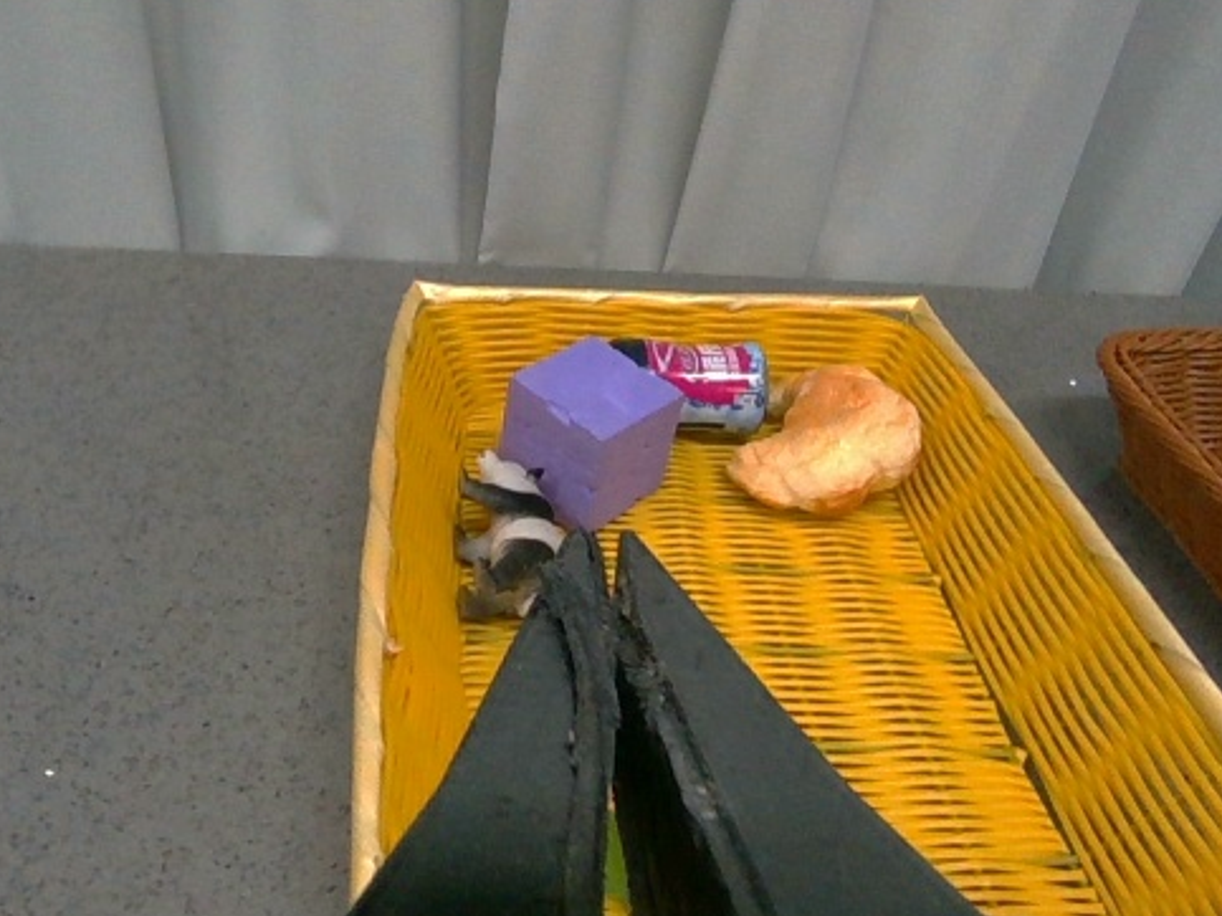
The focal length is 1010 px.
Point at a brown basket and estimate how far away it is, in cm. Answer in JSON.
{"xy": [1208, 398], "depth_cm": 53.7}
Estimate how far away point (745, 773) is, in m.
0.067
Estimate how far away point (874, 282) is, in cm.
69.5
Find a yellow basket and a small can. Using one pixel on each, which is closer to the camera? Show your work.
Yellow basket: at (960, 638), depth ~ 42.6 cm
Small can: at (724, 380), depth ~ 49.6 cm
Compare the depths: 42.6 < 49.6
Answer: yellow basket
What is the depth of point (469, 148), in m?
0.635
